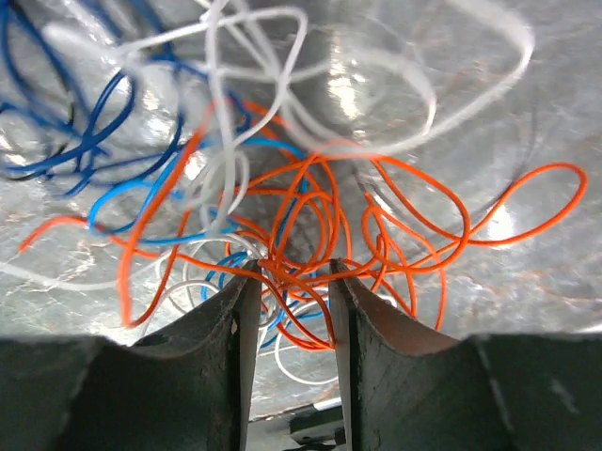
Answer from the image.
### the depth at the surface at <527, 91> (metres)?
0.124

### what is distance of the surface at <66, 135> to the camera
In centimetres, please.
11.7

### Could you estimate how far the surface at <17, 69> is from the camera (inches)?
4.1

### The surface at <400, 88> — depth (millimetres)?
119

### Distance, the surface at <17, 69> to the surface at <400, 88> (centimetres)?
11.4

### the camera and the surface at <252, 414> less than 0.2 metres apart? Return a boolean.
False

